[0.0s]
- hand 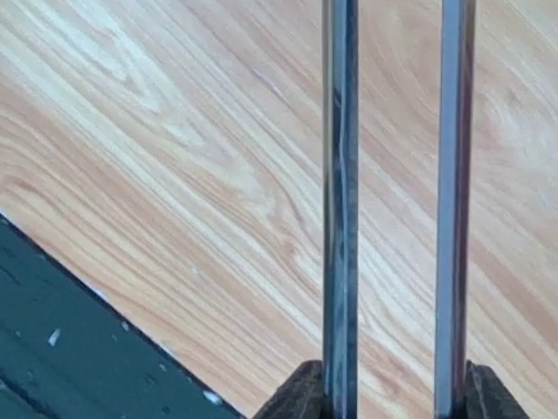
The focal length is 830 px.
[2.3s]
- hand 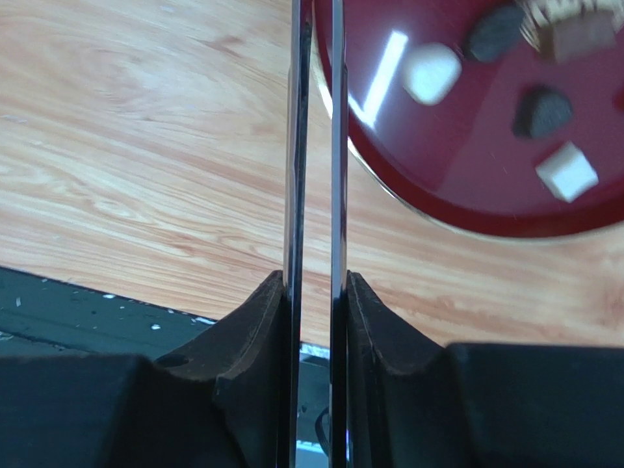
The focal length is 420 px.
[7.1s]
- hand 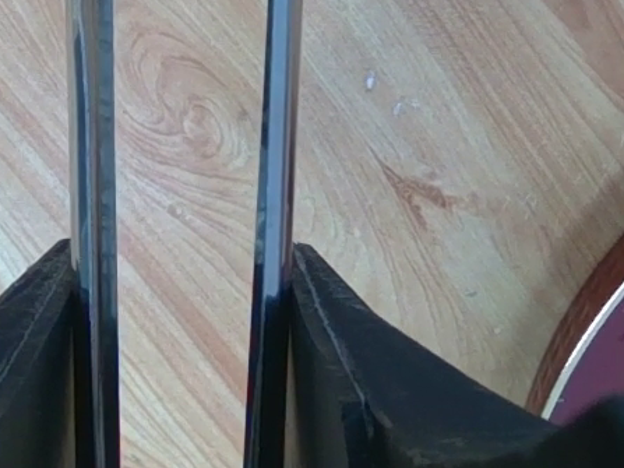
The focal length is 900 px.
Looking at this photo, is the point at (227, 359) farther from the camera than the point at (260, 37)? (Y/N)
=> Y
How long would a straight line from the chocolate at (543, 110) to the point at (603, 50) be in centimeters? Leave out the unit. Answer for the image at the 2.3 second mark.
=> 5.3
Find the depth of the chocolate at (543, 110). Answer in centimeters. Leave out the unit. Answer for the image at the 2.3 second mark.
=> 24.5
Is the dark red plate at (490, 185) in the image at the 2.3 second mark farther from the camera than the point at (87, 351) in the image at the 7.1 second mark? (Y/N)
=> Y
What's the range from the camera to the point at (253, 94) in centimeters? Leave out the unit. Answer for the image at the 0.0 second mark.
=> 31.9
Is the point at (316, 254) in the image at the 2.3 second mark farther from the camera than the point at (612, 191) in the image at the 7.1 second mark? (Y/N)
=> Y
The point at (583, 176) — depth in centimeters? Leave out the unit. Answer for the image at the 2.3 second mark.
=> 26.6
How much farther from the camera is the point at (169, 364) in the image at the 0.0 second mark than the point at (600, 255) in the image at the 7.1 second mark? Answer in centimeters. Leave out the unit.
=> 8.9
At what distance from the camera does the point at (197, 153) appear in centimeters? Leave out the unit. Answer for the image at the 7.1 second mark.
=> 24.9
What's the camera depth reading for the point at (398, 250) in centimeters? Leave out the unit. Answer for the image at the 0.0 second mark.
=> 32.8
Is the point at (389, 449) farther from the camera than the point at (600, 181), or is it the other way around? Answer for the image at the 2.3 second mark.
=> point at (600, 181)
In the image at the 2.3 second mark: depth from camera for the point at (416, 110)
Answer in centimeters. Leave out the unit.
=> 26.2
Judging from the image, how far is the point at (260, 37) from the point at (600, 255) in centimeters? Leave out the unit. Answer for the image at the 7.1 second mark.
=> 11.9
